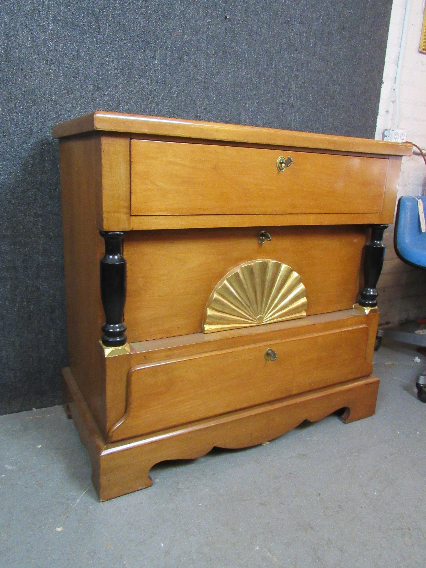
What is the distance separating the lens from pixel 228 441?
3.97 feet

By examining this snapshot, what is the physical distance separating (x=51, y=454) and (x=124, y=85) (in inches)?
44.7

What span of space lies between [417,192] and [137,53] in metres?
1.70

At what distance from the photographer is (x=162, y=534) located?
0.97m

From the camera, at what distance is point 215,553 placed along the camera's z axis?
93 cm

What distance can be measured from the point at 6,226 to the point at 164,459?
824mm

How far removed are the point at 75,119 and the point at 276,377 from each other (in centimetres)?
87

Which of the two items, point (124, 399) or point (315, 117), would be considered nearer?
point (124, 399)

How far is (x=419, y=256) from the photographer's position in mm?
1825

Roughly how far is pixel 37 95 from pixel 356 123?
1.36 m

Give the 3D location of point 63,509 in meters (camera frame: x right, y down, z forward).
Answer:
(-0.36, 0.54, 1.03)

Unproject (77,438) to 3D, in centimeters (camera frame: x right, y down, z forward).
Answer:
(-41, 46, 130)

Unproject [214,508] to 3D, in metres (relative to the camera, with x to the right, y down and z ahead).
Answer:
(0.00, 0.55, 1.05)

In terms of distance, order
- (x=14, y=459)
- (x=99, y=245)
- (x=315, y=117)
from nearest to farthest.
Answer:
(x=99, y=245), (x=14, y=459), (x=315, y=117)

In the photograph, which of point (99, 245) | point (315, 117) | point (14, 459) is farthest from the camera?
point (315, 117)

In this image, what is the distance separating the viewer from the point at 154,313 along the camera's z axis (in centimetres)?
108

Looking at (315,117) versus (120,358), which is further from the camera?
(315,117)

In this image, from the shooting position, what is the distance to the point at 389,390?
1.71m

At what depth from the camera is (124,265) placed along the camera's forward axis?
960 millimetres

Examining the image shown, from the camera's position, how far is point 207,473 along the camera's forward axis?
1.17 metres

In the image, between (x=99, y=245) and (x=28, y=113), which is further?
(x=28, y=113)

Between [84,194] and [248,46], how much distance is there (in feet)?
3.09

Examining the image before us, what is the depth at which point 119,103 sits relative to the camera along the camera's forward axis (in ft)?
4.51
